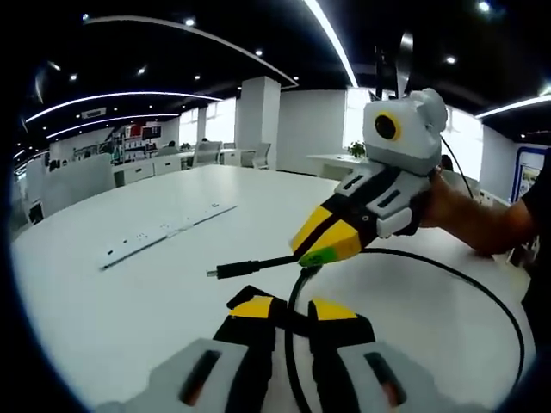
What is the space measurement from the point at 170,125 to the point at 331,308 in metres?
8.049

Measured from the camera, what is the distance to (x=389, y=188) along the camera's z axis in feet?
0.473

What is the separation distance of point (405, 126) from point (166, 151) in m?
4.150

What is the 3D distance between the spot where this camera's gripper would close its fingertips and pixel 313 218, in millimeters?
63

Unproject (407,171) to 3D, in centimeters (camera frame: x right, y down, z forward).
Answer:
(11.5, -3.8, 14.3)

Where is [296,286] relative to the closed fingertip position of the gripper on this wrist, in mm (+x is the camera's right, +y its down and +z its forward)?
(11, 23, 41)

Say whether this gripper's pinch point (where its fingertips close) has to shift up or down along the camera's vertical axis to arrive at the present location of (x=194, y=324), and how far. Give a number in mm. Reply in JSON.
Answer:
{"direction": "down", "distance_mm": 44}

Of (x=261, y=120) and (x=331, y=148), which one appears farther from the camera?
(x=331, y=148)

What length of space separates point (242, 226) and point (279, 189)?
0.246 metres

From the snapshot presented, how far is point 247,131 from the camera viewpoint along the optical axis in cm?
400.2

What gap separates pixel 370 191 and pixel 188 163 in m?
2.647

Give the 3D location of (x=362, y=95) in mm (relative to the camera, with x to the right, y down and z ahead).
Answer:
(1973, -3061, 3785)

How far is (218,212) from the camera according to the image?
0.332 metres

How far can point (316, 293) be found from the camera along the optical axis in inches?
6.46

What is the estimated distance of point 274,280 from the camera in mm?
180

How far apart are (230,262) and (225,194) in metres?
0.284

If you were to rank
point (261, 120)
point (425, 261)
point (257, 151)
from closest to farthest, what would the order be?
point (425, 261), point (257, 151), point (261, 120)

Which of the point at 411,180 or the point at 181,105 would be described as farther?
the point at 181,105

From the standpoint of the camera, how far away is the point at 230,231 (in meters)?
0.269

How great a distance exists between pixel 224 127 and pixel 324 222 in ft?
20.525

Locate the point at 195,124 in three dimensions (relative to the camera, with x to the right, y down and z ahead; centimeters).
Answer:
(-340.8, -324.6, 555.2)

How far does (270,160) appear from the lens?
4442 millimetres

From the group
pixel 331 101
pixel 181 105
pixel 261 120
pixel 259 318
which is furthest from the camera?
pixel 181 105

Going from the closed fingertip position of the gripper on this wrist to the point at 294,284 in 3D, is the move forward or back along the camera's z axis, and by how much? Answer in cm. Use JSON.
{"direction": "forward", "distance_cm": 5.2}

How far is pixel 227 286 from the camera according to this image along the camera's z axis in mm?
163

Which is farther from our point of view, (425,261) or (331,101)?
(331,101)

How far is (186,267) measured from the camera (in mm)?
181
